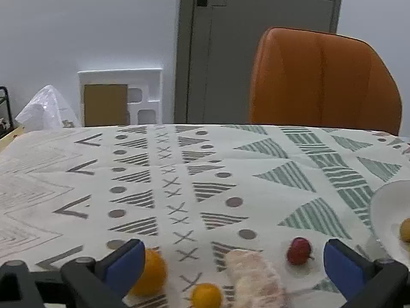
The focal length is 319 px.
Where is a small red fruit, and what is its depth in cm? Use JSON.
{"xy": [299, 251], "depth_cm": 27.1}
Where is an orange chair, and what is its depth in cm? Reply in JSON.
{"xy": [321, 79], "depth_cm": 81.4}
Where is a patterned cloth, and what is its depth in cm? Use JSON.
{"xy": [39, 199], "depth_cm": 31.0}
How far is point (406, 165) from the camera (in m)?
0.466
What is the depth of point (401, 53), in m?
1.165
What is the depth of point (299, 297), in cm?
24.4
